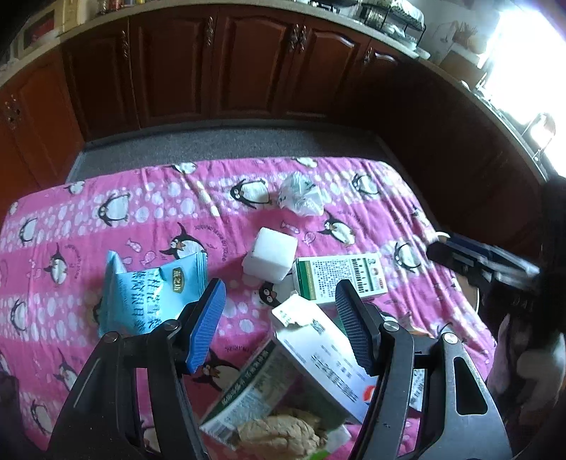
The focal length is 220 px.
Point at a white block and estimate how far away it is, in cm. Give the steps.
Pixel: (270, 259)
Endpoints: (251, 248), (292, 263)
Span in the image = √((292 - 251)² + (263 - 248)²) = 44 px
Physical span ≈ 3.7 cm
Depth = focal length · physical span / span in the image = 220 · 3.7 / 44 = 18.5 cm
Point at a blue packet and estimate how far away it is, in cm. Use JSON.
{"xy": [138, 300], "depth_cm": 15.0}
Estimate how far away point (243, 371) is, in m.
0.144
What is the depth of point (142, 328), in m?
0.142
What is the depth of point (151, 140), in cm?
100.2
